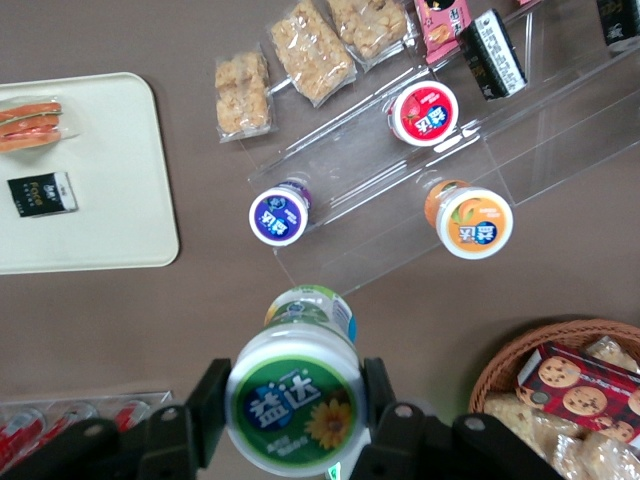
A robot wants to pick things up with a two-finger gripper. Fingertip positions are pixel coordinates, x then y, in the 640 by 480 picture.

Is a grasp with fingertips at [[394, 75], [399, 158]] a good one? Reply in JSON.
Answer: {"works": true}

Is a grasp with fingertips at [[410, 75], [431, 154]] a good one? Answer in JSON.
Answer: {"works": true}

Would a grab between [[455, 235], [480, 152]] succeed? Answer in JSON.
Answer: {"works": false, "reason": "finger_hits_object"}

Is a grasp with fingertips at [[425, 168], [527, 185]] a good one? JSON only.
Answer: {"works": false, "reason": "slips"}

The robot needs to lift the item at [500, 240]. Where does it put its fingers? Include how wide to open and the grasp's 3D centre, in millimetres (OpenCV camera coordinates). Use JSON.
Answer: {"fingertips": [[435, 253], [494, 179]], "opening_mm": 77, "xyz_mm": [116, -19, 320]}

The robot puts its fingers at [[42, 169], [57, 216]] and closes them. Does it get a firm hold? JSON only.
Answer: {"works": true}

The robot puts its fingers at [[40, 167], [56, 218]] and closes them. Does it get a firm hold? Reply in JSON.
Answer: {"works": true}

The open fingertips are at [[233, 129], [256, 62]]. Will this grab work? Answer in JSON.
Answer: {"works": false, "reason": "too_narrow"}

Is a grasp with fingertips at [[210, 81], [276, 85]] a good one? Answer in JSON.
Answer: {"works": true}

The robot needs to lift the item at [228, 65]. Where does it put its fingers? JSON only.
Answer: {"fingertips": [[213, 100], [277, 90]]}

